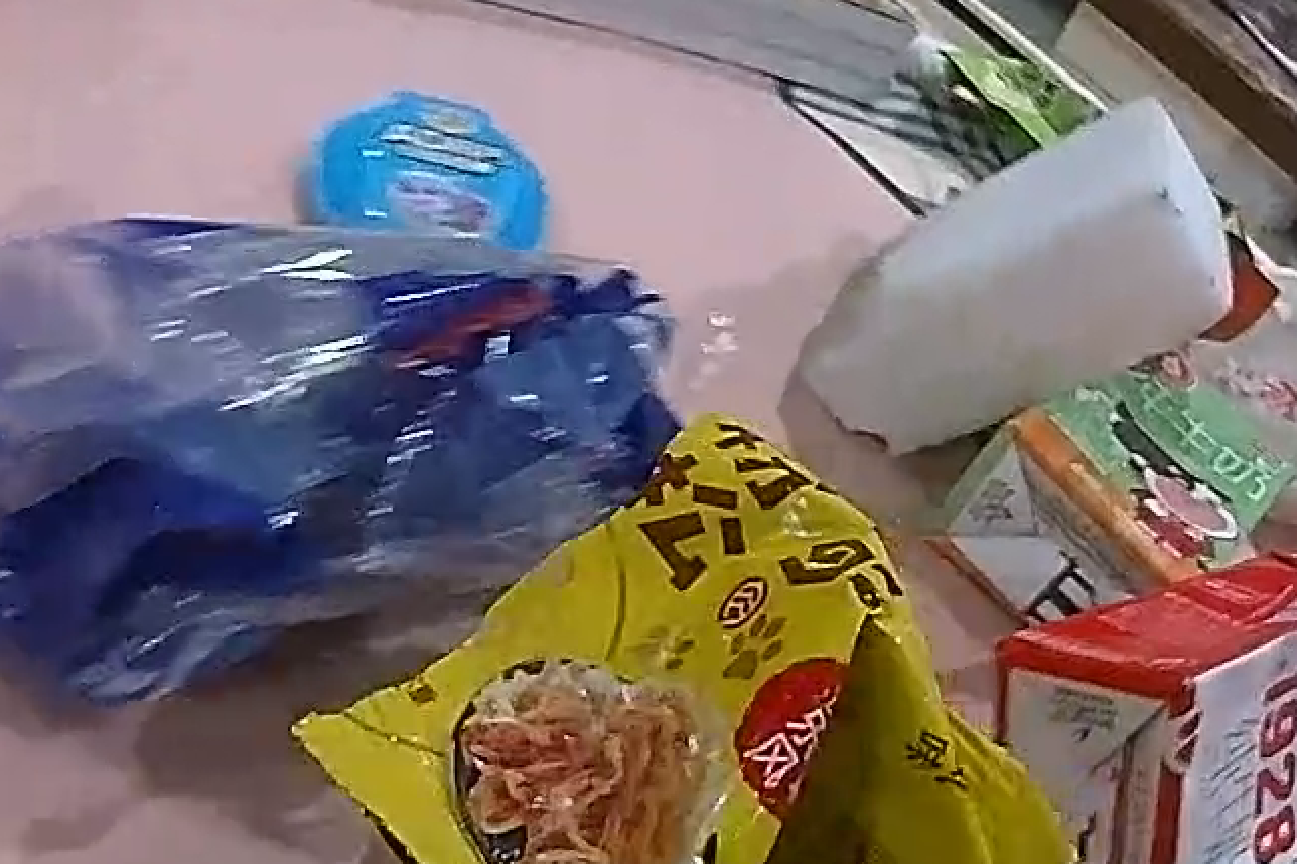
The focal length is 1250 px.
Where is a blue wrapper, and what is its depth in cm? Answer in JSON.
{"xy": [190, 438], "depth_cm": 12.2}
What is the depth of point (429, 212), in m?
0.212
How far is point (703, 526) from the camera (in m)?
0.117
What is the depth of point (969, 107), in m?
0.361
